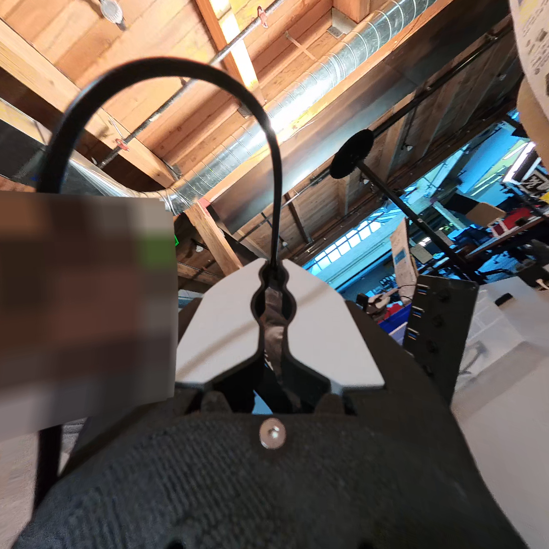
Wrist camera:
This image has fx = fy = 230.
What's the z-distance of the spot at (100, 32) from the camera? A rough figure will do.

65 in from the camera.

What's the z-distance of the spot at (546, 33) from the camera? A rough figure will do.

11 in from the camera.

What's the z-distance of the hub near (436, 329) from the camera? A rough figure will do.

8 in from the camera.

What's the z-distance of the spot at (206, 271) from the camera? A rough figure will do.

196 in from the camera.

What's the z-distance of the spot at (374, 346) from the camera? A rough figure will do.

3 in from the camera.

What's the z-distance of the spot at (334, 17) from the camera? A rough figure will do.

94 in from the camera.

